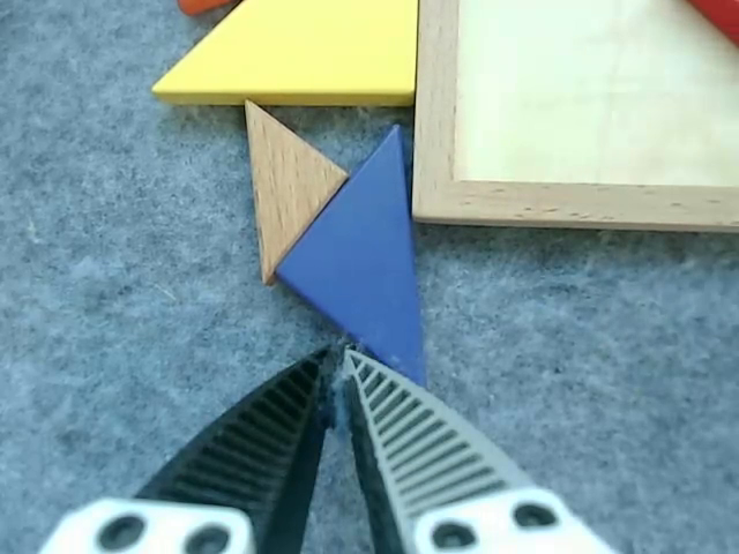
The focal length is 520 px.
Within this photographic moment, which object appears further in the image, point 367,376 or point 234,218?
point 234,218

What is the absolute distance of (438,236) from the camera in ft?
0.439

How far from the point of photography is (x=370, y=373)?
11.8cm

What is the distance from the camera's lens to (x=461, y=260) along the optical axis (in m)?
0.133

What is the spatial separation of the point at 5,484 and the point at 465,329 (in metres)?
0.129

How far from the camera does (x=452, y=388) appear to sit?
0.131 metres

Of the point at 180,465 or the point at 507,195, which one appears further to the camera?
the point at 507,195

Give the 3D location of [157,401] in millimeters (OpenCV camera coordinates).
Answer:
(-55, 33, 138)

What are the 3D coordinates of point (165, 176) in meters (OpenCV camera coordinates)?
(-0.055, -0.027, 0.142)

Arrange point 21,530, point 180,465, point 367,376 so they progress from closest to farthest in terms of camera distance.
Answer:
point 180,465, point 367,376, point 21,530

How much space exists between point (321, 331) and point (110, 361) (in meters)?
0.057

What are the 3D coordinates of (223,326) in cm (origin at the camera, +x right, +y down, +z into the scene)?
(-3.8, 1.3, 13.7)

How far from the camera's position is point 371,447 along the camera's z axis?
0.311ft

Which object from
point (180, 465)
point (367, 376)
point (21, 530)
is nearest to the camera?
point (180, 465)

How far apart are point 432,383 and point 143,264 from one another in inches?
3.25

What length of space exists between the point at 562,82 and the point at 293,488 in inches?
4.44

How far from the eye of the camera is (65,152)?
0.145 meters

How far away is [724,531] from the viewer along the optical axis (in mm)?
123

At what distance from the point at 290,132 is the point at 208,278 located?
44 millimetres

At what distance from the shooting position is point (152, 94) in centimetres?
13.6

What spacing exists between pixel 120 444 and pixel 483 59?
5.38 inches

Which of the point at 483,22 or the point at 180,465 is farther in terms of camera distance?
the point at 483,22

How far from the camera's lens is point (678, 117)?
128mm
